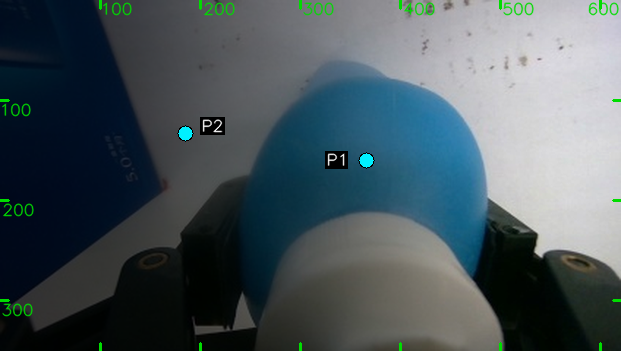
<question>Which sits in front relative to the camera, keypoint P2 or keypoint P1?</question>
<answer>keypoint P1</answer>
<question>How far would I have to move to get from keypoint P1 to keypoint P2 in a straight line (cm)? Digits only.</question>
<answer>18.8</answer>
